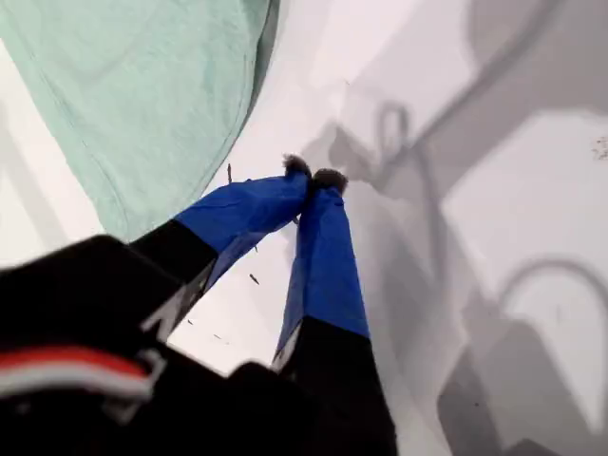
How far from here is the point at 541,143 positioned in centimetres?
12.9

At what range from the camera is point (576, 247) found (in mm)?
132

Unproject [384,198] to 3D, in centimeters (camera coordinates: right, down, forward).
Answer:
(2.9, -1.1, 16.5)

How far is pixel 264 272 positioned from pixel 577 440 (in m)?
0.14

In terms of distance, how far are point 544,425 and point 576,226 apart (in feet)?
0.23

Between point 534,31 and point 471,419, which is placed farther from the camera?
point 471,419

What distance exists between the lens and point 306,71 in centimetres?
16.9

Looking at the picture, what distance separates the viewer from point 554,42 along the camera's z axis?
0.12m

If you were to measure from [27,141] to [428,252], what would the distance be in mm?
316

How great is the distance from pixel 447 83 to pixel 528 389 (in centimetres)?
10.2

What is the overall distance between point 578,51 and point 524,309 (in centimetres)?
7.5

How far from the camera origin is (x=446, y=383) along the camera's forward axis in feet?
0.57

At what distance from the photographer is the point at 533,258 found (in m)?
0.14

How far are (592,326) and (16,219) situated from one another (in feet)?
1.39

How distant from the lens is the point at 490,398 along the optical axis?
164mm

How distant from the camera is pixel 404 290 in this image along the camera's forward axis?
0.17 metres

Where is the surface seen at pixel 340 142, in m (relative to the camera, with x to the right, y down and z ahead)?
(0.014, -0.031, 0.169)

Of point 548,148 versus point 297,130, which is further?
point 297,130

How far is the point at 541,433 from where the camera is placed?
6.13 inches

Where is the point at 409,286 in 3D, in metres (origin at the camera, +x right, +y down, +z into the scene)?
(0.040, 0.021, 0.170)
